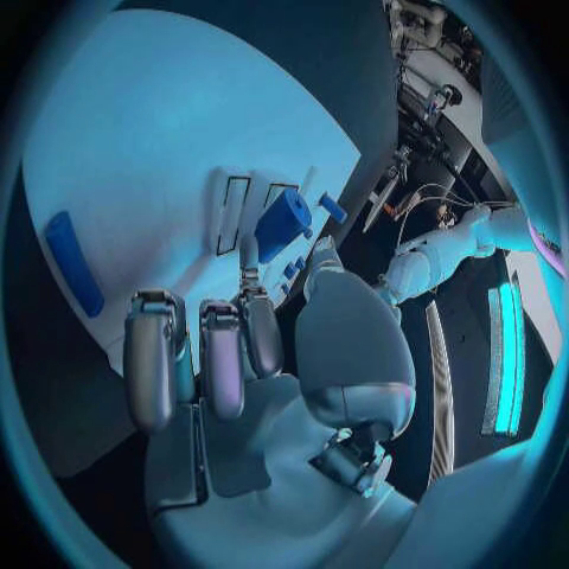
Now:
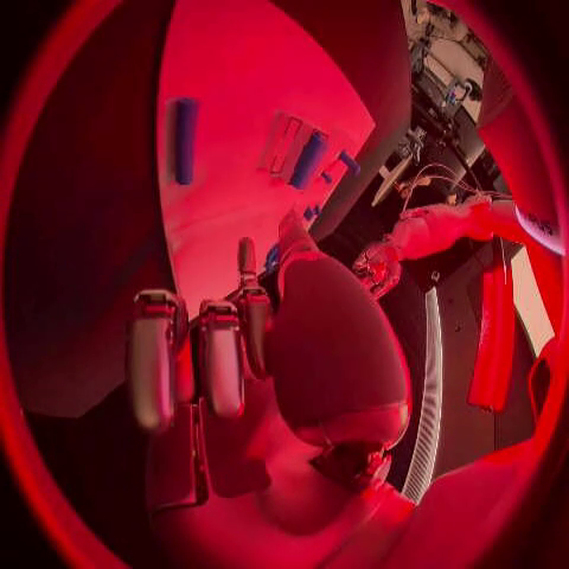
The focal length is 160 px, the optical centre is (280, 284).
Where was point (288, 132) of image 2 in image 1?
[230, 200]
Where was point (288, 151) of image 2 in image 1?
[239, 223]
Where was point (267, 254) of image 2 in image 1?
hidden
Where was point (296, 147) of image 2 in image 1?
[250, 215]
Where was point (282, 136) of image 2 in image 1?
[223, 208]
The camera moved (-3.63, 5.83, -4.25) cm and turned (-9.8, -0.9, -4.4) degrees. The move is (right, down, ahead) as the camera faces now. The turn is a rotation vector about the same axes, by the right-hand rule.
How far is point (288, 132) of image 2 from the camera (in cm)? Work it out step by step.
In image 1: (230, 200)
Lens distortion: too large to triangulate
Depth by eye ≈ 13.4 cm
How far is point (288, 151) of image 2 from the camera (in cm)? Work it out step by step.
In image 1: (239, 223)
Lens distortion: too large to triangulate
Depth by eye ≈ 15.6 cm
